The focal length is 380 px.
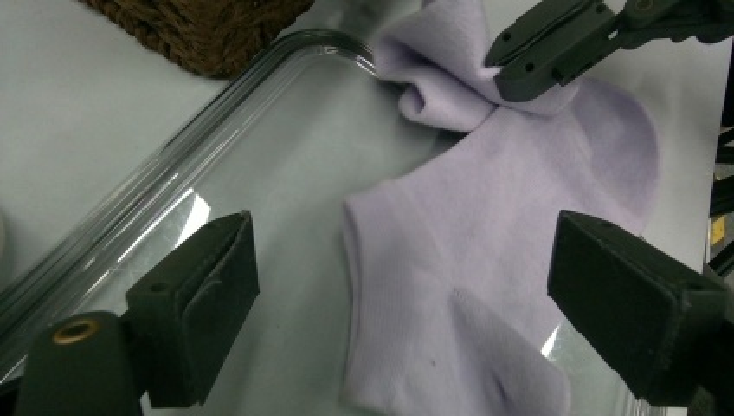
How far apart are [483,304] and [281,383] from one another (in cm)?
7.5

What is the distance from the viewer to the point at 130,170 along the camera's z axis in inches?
4.78

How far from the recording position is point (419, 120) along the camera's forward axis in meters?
0.15

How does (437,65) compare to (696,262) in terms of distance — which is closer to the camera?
(437,65)

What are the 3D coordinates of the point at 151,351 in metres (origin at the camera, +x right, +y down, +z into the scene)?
(-0.036, 0.024, 0.062)

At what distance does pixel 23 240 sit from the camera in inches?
4.18

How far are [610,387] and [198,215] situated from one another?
165 millimetres

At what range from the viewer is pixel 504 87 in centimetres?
14.1

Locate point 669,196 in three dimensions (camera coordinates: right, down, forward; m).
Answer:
(0.156, -0.006, 0.193)

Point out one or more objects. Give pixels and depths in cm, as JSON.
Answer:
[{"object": "sock", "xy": [483, 260], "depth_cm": 14.4}]

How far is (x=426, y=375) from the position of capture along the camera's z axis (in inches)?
4.90

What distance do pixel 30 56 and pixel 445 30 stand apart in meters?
0.14

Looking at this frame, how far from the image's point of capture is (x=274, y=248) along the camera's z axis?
0.412 feet

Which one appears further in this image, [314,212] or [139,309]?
[314,212]

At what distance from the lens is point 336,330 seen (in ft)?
0.40

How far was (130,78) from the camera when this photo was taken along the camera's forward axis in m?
0.13

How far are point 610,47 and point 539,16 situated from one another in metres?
0.03

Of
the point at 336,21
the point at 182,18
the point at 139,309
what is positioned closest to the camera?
the point at 139,309
